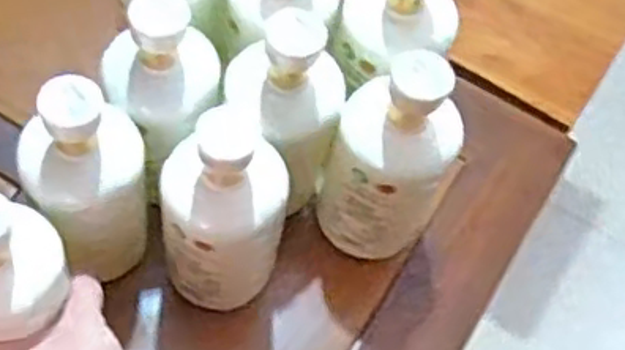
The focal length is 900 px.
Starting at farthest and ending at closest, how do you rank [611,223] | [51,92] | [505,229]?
1. [611,223]
2. [505,229]
3. [51,92]

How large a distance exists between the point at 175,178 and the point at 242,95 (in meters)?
0.08

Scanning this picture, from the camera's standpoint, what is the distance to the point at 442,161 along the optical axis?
1.938 ft

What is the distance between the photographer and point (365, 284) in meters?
0.70

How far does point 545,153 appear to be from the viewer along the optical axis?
81.2 centimetres

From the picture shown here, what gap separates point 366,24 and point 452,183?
0.572 feet

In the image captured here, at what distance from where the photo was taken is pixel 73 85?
0.52m

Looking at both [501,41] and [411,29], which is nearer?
[411,29]

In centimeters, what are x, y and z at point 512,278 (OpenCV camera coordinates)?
(34.0, 17.8, 157.8)

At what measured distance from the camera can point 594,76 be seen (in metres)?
1.29

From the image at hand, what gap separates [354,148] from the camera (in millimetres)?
598

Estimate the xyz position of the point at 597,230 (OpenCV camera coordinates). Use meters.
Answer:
(0.514, 0.103, 1.690)

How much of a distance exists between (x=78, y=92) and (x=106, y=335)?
0.488 ft

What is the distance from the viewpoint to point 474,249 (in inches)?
29.25

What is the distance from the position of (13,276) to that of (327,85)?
242mm

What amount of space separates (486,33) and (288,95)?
2.461 feet

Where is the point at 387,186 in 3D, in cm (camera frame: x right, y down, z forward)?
(4.9, 0.8, 60.2)

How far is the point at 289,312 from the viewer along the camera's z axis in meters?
0.68

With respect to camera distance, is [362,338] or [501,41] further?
[501,41]

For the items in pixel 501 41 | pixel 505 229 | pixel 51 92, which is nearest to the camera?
pixel 51 92

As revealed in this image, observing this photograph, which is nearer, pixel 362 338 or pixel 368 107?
pixel 368 107

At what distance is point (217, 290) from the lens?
24.65 inches

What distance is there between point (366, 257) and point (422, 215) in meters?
0.06
